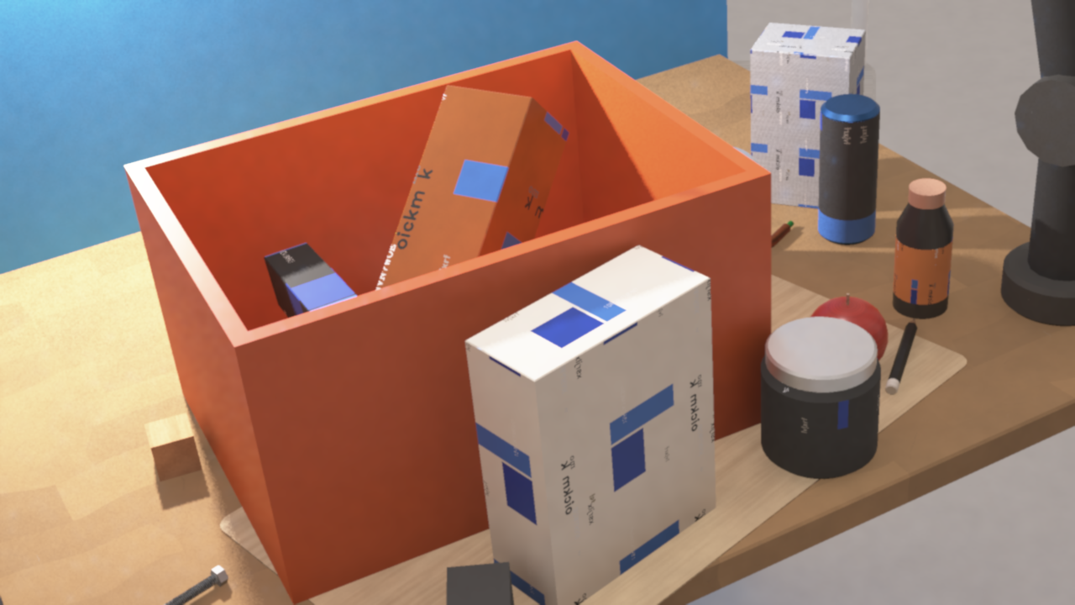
which of the box at pixel (596, 424) and the cube at pixel (173, 447) does the camera see from farther away
cube
Looking at this photo, is the point at (123, 22) or the pencil at pixel (901, 358) farther from where the picture was taken?
point at (123, 22)
Length of the straight line joining the point at (123, 22) and the cube at pixel (173, 447) (cm)? A rough figure will do.
48
does the point at (329, 557) sit closer to the lens than the point at (851, 158) does
Yes.
Tell which is farther away: the point at (330, 260) or the jar at pixel (820, 397).
point at (330, 260)
How far off is the pencil at pixel (901, 358) from the jar at pixel (820, 397) (cm)? A rough figure will do.
18
Is it the point at (873, 549) or the point at (424, 195) that's farther from the camera?
point at (873, 549)
how far the box at pixel (596, 424) from the point at (851, 158)
Give it in cm. A rough figure will do.
50
